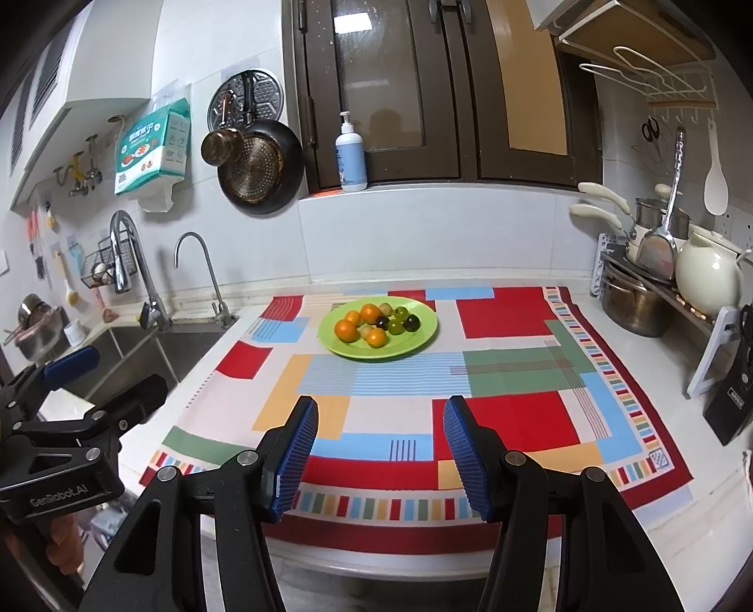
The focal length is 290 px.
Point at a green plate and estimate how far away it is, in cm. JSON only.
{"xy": [398, 345], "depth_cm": 47.8}
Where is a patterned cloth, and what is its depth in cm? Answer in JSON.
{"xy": [534, 373], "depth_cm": 39.5}
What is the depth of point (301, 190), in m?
0.60
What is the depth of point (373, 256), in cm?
64.6
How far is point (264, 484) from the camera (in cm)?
6.7
